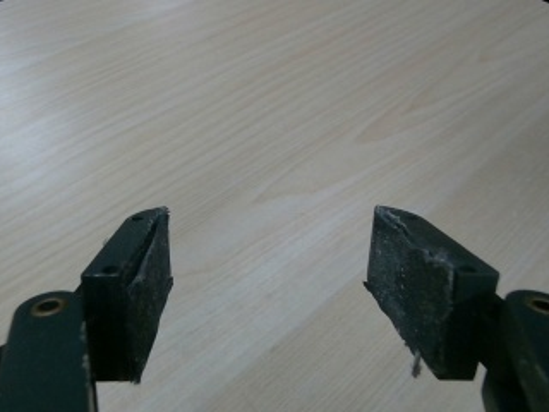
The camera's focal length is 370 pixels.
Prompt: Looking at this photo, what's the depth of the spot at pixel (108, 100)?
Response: 0.266 m

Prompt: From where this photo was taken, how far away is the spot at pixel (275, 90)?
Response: 0.283 m

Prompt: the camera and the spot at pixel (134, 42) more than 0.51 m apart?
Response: No

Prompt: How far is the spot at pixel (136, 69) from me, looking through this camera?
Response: 0.289 m

